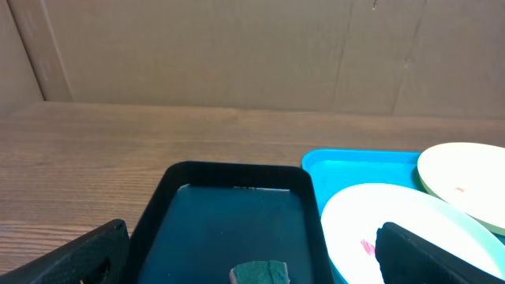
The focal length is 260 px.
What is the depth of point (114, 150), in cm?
44.5
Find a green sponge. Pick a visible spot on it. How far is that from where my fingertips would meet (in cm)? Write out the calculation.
Where the fingertips would meet: pixel (251, 233), depth ≈ 9.5 cm
Green sponge: pixel (255, 272), depth ≈ 22.7 cm
Forward = object depth − fingertip depth = 22.7 − 9.5 = 13.2 cm
Right of the fingertips ≈ 0.2 cm
Down from the fingertips ≈ 8.2 cm
Total distance = √(forward² + right² + down²) = √(13.2² + 0.2² + 8.2²) = 15.5 cm
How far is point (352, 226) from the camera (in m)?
0.301
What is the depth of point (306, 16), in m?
0.522
